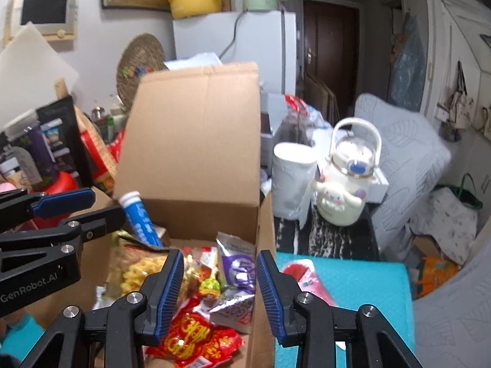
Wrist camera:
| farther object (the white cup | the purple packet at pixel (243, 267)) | the white cup |
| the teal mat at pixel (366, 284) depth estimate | 258mm |
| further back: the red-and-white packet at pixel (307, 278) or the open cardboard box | the open cardboard box |
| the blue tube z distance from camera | 288mm |
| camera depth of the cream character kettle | 321mm |
